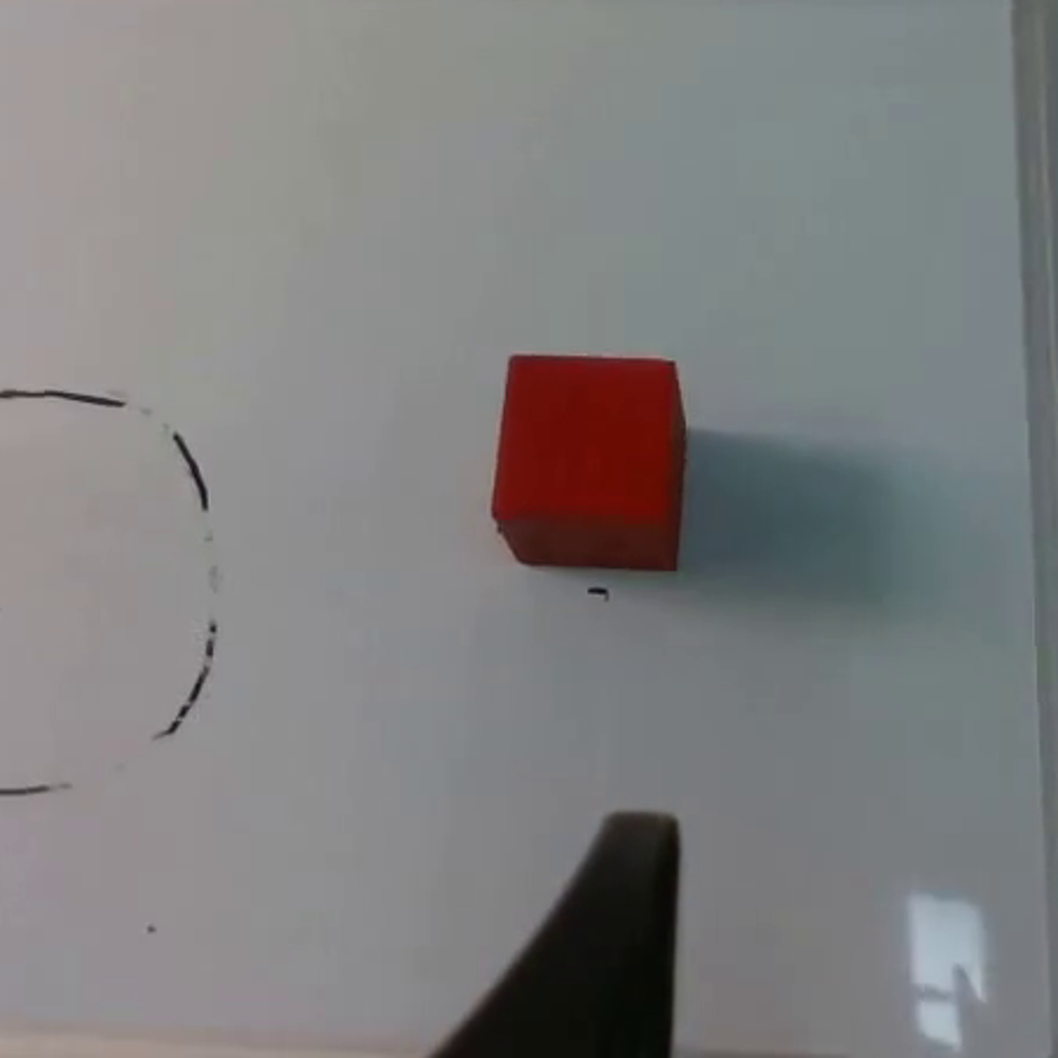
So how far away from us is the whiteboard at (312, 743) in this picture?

The depth is 42.6 cm.

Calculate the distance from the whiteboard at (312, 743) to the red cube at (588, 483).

approx 11.9 cm

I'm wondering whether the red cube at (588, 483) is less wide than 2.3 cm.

no

